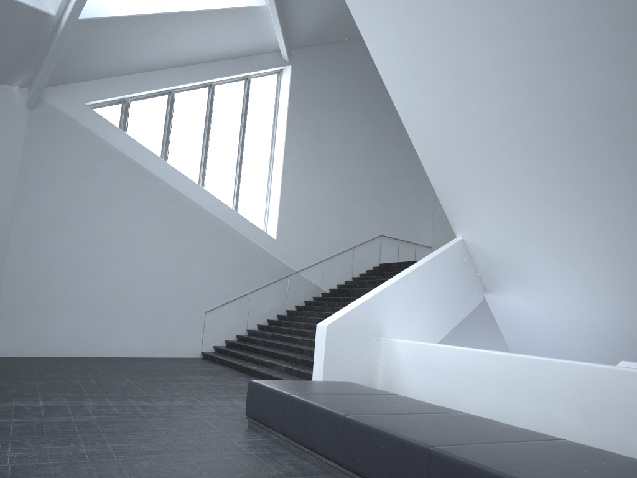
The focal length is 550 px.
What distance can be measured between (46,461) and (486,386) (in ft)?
20.2

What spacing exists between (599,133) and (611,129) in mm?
237

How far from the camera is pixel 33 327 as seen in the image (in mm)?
12456

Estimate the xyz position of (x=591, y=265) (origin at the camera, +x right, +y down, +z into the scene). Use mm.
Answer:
(5407, 524, 10936)

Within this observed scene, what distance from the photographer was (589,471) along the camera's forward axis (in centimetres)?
354

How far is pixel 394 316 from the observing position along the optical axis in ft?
37.7

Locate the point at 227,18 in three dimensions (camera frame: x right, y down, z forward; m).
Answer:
(-2.42, -5.91, 14.77)

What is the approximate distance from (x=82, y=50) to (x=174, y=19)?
2.35 m

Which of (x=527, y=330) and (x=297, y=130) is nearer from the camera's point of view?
(x=527, y=330)

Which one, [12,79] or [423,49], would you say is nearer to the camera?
[423,49]

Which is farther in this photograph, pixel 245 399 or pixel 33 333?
pixel 33 333

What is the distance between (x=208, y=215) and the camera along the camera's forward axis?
1581cm

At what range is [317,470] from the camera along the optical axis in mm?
5130

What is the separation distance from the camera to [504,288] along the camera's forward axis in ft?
48.1

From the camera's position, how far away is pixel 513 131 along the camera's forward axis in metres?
9.76

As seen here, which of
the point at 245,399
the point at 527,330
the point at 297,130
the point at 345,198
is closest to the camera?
the point at 245,399

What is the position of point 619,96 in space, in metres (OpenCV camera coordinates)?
(4.12, -1.96, 7.56)

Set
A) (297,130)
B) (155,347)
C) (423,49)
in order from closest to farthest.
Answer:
(423,49) < (155,347) < (297,130)

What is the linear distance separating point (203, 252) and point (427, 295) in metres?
6.55

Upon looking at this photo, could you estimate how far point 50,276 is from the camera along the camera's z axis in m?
12.8

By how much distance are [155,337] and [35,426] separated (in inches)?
342

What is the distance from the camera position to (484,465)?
3474 mm

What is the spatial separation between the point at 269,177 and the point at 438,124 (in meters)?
7.96
